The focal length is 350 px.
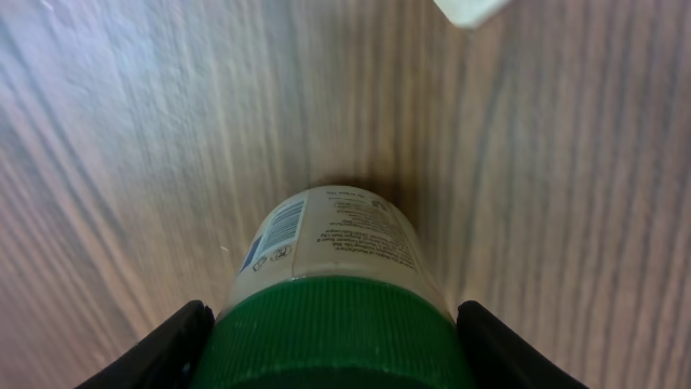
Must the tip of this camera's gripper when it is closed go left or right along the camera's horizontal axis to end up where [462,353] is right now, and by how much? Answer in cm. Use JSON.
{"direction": "right", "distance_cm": 2.7}

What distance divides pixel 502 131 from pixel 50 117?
0.179 m

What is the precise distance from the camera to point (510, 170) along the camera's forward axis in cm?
13.2

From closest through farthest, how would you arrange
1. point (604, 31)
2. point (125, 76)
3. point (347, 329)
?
point (347, 329)
point (604, 31)
point (125, 76)

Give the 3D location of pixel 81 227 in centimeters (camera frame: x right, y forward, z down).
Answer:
(-12.3, 16.4, 1.6)

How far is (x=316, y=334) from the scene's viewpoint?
2.58 inches

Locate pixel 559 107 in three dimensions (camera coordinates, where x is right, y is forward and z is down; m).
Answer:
(0.076, 0.122, -0.030)

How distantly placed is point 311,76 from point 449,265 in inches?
3.81

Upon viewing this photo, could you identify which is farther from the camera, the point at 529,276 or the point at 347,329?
the point at 529,276

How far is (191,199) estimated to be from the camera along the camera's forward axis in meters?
0.152

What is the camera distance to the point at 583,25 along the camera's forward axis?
0.111 meters

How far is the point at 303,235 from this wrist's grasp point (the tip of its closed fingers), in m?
0.026

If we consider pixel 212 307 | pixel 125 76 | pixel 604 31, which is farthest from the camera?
pixel 212 307

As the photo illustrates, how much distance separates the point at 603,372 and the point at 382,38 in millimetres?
185

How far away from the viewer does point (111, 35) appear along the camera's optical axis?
0.127m

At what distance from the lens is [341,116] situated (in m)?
0.131

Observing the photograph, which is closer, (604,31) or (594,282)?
(604,31)

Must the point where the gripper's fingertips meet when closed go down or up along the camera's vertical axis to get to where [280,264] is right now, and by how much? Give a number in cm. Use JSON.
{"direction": "up", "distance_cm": 1.7}

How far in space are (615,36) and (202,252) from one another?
179mm

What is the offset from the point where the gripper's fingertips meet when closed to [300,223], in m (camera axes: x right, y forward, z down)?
(-0.012, 0.012, -0.026)

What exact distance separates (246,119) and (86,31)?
0.215 ft

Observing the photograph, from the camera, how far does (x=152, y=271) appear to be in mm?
170

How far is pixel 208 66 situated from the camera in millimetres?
128

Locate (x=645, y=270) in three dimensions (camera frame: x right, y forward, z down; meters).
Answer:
(0.126, 0.144, 0.032)

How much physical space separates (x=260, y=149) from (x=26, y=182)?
0.112 meters

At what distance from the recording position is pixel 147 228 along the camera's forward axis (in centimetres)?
16.0
